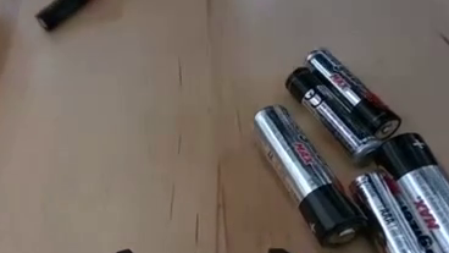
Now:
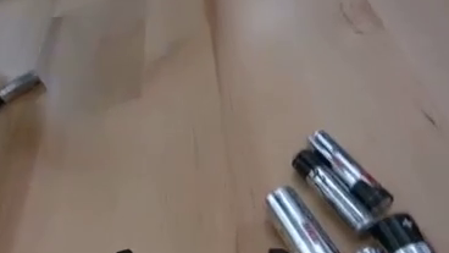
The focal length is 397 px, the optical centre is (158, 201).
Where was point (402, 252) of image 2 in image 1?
[409, 176]
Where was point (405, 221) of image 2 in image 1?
[415, 142]
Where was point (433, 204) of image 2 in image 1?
[445, 130]
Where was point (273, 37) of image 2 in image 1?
out of view
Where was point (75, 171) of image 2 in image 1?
[40, 95]
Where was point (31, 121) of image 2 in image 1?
out of view
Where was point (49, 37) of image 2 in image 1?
out of view
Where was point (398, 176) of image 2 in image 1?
[406, 100]
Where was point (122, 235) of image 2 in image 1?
[89, 161]
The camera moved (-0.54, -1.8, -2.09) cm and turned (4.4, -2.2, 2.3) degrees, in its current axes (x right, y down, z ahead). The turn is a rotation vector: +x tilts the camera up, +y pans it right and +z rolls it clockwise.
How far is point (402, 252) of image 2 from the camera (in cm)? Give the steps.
Same point in image 1: (409, 176)
Lens distortion: small
Corrected for the turn = (409, 176) rotated by (-4.4, 2.2, -2.3) degrees = (429, 196)
Disparity in y = 196 - 252 = -56 px
Pixels from centre = 196 - 201 = -5 px
Depth = (focal length · move down - pixels from centre · move ahead) / disparity = (397 · (-1.8) - (-5) · (-2.09)) / (-56) = (-714.6 - 10.45) / (-56) = -725.05 / (-56) = 12.9 cm
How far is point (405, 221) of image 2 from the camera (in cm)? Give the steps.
Same point in image 1: (415, 142)
Lens distortion: small
Corrected for the turn = (415, 142) rotated by (-4.4, 2.2, -2.3) degrees = (433, 161)
Disparity in y = 161 - 221 = -60 px
Pixels from centre = 161 - 201 = -40 px
Depth = (focal length · move down - pixels from centre · move ahead) / disparity = (397 · (-1.8) - (-40) · (-2.09)) / (-60) = (-714.6 - 83.6) / (-60) = -798.2 / (-60) = 13.3 cm
